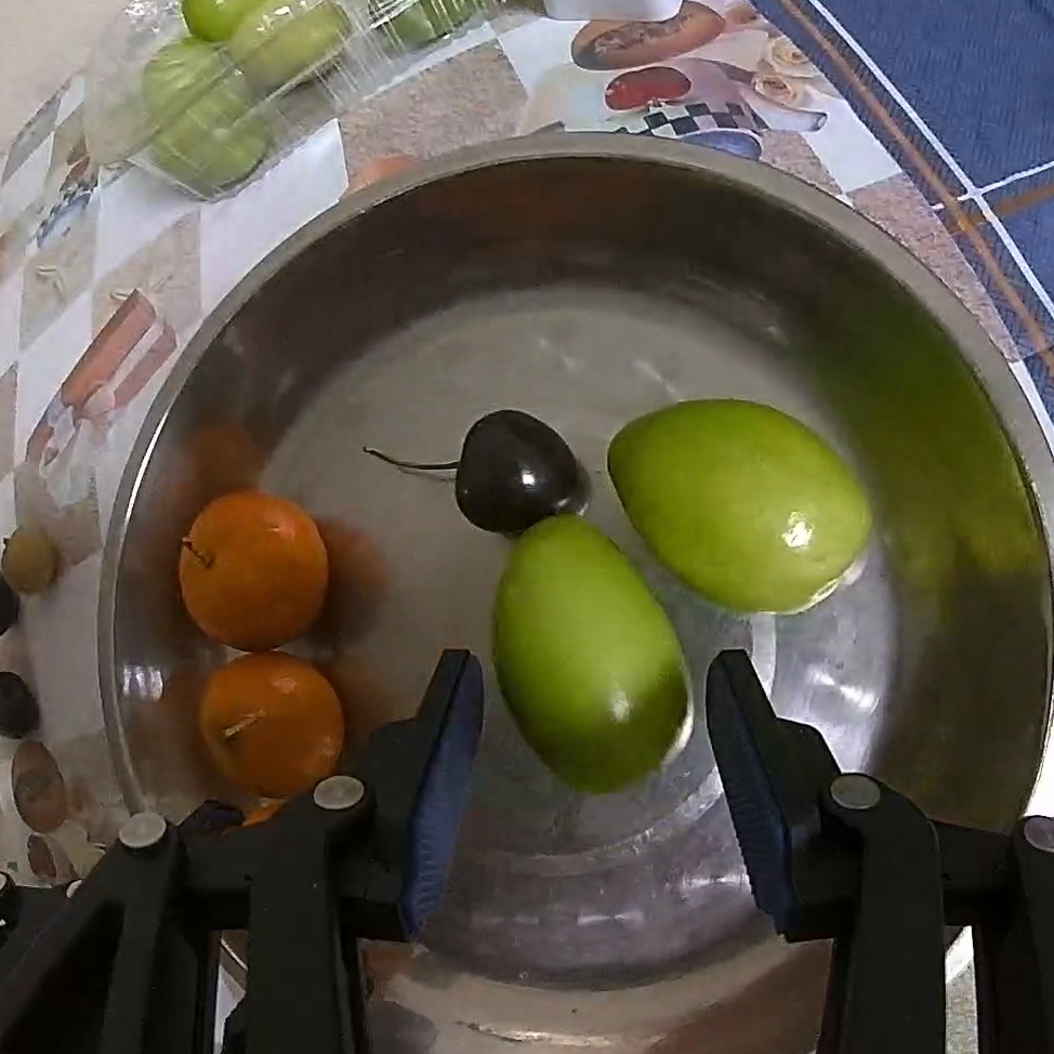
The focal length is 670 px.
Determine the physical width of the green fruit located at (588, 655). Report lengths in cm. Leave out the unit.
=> 3.5
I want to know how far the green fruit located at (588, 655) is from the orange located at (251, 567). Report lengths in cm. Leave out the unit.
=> 8.4
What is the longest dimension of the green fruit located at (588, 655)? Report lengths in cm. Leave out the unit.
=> 5.3
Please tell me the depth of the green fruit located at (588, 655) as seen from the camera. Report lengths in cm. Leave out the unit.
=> 11.6
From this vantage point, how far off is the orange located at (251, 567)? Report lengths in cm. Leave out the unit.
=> 14.1
